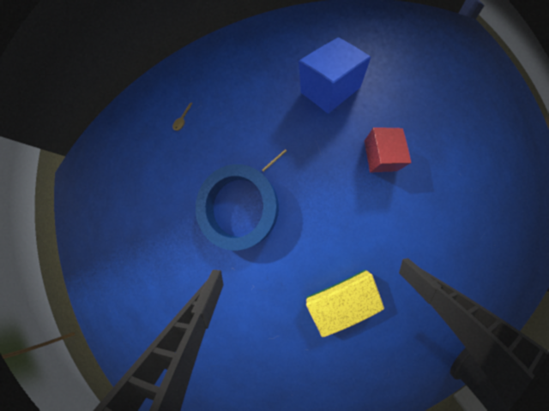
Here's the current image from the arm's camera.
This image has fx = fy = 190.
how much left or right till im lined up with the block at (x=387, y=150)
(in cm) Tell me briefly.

Probably 10.5 cm to the right.

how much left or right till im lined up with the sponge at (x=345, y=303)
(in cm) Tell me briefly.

Probably 5.9 cm to the right.

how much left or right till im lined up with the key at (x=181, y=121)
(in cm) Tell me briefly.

Probably 18.0 cm to the left.

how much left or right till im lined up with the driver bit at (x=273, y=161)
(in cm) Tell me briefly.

Probably 2.5 cm to the left.

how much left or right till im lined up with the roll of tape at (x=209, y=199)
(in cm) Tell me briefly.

Probably 10.8 cm to the left.

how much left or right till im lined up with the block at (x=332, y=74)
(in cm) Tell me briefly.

Probably 4.1 cm to the right.

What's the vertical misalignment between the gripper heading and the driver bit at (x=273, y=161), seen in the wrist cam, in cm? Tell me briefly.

5.8 cm up in the tool frame.

